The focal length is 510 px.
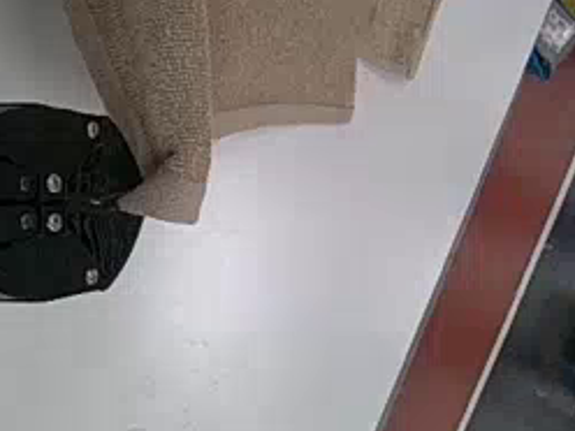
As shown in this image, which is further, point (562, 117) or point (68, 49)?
point (562, 117)

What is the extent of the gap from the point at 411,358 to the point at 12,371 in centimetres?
227.0

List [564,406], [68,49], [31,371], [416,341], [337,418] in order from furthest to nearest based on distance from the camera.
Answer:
1. [564,406]
2. [416,341]
3. [337,418]
4. [31,371]
5. [68,49]

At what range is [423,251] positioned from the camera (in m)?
0.515

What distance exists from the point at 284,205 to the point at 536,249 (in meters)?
2.828

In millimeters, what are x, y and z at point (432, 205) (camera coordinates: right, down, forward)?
(145, -11, 497)

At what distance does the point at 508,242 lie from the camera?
2566 millimetres

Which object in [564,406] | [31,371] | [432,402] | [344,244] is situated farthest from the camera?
[564,406]

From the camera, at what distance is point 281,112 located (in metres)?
0.341

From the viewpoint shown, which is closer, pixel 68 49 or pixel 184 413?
pixel 68 49

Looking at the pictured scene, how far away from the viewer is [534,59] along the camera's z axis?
196.5 cm

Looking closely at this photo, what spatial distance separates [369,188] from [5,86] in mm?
280

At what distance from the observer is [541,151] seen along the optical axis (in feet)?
8.081

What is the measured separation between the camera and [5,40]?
0.236 metres

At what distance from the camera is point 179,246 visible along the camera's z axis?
0.333m

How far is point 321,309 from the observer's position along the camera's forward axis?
17.52 inches

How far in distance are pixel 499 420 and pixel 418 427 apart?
3.300 feet

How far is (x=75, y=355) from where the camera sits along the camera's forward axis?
0.314 meters

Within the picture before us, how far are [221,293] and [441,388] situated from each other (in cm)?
259.6

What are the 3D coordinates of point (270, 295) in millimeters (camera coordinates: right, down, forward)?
(-13, 63, 400)

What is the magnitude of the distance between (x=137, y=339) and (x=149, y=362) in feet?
0.076

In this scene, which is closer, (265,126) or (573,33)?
(265,126)

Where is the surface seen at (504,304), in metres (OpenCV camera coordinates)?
(1.224, 0.503, 2.793)
